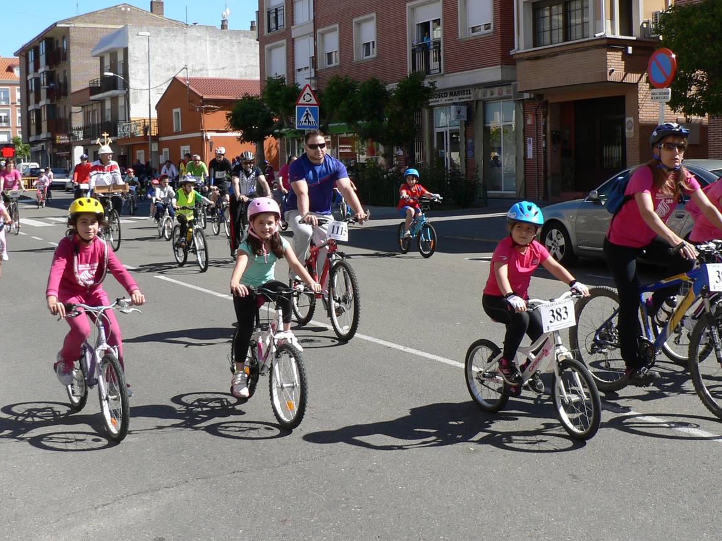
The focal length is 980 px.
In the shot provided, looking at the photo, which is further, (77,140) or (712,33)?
(77,140)

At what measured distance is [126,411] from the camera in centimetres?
555

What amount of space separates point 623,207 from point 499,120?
24971 millimetres

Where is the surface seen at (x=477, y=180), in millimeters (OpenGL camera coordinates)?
(3677, 2856, -30830)

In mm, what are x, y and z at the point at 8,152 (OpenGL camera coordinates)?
(-21878, 7364, -61839)

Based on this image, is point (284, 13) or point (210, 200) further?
point (284, 13)

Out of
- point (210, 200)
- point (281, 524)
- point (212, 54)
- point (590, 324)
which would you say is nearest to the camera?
point (281, 524)

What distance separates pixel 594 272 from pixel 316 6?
2901 centimetres

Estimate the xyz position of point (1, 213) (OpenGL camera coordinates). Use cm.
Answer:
(-518, 83, -1435)

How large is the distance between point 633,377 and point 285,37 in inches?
1527

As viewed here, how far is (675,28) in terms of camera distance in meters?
20.7

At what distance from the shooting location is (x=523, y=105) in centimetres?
2969

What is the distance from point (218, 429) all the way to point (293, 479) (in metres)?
1.18

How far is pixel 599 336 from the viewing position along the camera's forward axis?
672cm

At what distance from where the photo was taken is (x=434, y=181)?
94.8ft

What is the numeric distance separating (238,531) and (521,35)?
84.8 feet

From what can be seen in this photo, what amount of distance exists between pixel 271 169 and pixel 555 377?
65.9 feet

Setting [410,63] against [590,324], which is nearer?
[590,324]

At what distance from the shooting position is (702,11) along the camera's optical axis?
66.4 feet

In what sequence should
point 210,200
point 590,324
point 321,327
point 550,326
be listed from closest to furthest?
point 550,326
point 590,324
point 321,327
point 210,200

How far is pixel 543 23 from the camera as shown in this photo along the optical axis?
2865 centimetres

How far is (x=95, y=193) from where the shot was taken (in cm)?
1812

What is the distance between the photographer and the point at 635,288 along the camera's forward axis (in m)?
6.29
